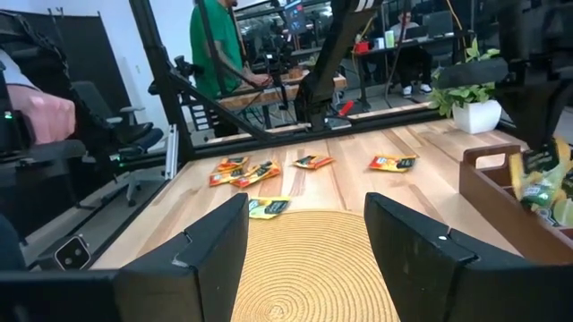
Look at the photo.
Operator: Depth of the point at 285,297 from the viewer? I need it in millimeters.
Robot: Around 311 mm
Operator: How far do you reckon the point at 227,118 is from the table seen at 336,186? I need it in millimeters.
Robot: Around 383 mm
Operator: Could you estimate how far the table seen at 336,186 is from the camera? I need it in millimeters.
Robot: Around 516 mm
